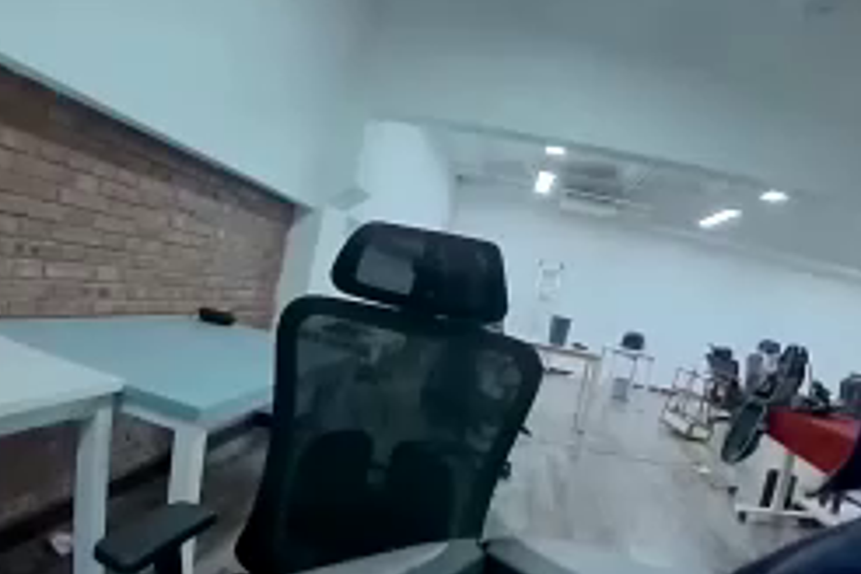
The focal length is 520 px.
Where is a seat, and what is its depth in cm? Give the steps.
Pixel: (397, 411)
Opposite edges: (275, 398), (512, 442)
Span in the image = √((512 − 275)² + (442 − 398)²) = 241 px
True span ≈ 44.4 cm
Distance = focal length × true span ÷ span in the image = 520 × 44.4 ÷ 241 = 95.8 cm
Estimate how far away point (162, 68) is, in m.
1.544
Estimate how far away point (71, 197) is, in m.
1.415
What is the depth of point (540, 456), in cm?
354.8
